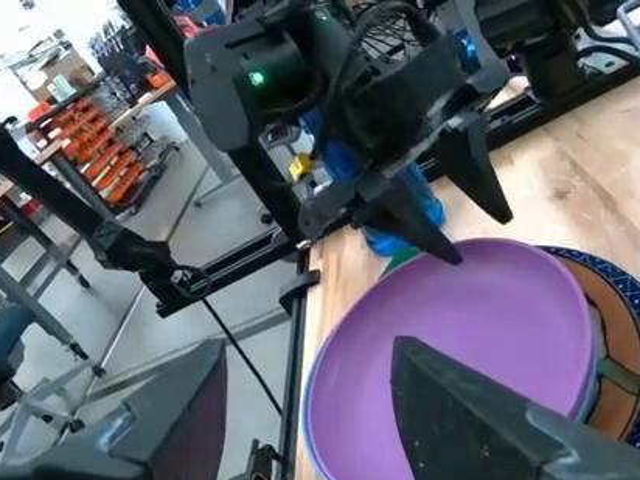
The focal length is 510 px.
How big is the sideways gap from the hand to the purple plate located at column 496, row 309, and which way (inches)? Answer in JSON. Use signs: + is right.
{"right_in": 5.5}
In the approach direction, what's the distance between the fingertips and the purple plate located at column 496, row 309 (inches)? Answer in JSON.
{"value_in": 8.0}
